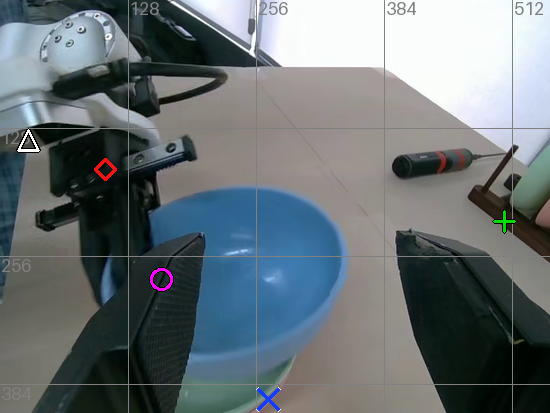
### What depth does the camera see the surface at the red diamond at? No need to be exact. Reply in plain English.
Looks like 19 centimetres.

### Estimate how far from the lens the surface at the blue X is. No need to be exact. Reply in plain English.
That's 24 centimetres.

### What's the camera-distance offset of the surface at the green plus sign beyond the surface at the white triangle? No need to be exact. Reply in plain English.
It's 30 centimetres farther away.

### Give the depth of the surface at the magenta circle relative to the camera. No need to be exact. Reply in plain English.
Looks like 7 centimetres.

